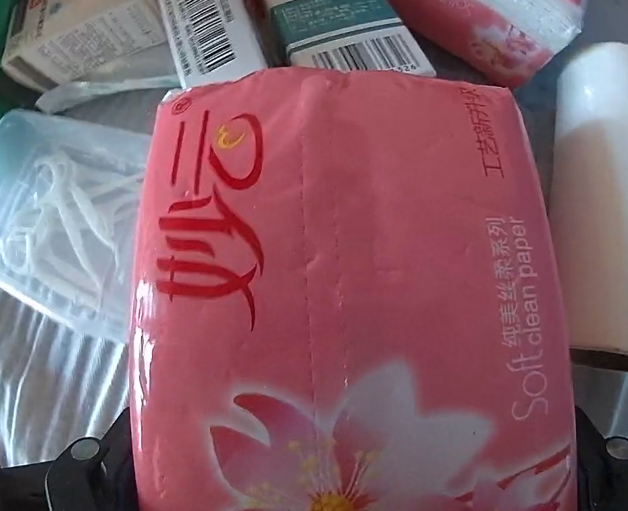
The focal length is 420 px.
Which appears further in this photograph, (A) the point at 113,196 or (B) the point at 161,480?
(A) the point at 113,196

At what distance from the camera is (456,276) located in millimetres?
72

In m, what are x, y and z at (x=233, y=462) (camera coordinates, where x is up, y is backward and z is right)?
(-0.035, -0.065, -0.014)

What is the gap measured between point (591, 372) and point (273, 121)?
12.2 centimetres

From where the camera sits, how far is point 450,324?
0.229ft

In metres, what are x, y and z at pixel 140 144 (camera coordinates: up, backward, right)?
(0.040, -0.141, -0.065)

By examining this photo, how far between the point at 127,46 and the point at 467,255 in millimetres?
145

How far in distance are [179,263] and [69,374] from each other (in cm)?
8.9

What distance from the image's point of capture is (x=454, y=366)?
6.8 cm

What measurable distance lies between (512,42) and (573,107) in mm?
38

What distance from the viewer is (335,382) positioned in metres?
0.068

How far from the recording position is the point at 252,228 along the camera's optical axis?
0.076 meters

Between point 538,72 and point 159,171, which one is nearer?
point 159,171

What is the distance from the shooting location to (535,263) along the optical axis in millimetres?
73

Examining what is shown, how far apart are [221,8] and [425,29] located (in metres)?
0.082

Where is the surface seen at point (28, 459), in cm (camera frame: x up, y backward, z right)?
(-7.8, -11.9, -11.2)

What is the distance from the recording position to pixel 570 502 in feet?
0.193

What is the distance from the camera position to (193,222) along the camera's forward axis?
77mm

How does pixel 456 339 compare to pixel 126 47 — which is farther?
pixel 126 47

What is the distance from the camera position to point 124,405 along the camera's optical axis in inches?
4.75
